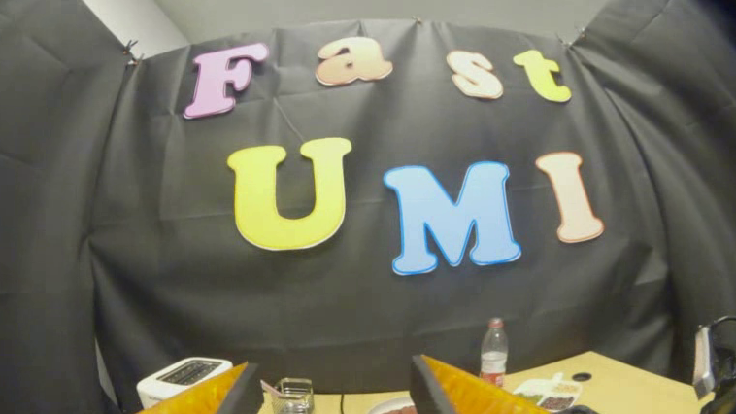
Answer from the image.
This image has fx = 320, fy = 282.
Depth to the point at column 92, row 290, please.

about 656 mm

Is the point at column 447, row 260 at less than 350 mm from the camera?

no

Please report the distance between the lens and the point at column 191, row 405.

about 78 mm

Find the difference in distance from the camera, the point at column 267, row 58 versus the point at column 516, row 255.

about 159 mm

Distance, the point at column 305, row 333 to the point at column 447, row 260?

about 444 mm

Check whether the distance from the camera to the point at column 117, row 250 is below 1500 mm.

yes

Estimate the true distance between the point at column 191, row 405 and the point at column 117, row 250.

about 972 mm

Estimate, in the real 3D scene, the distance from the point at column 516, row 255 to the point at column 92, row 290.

about 1316 mm

